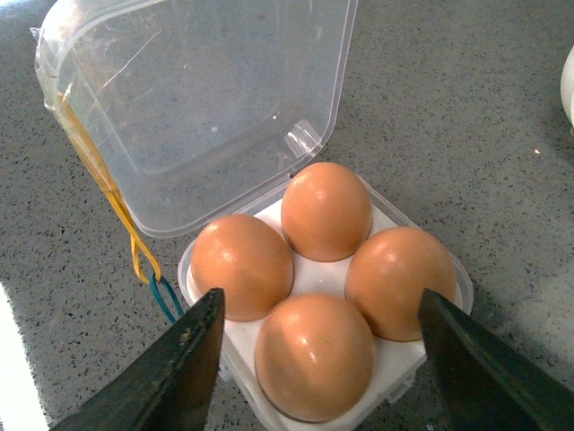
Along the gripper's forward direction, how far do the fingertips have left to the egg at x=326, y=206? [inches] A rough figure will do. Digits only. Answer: 2
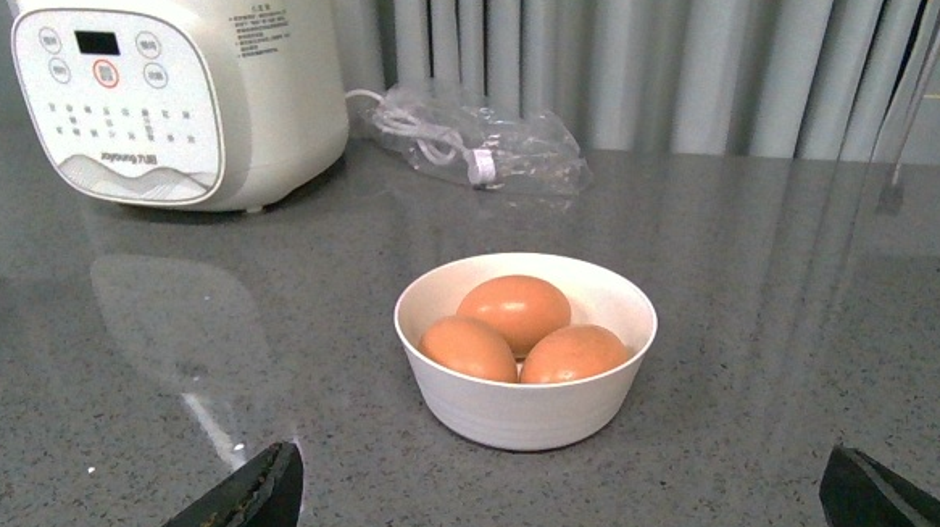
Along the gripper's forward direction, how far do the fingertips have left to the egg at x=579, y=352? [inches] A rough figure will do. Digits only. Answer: 6
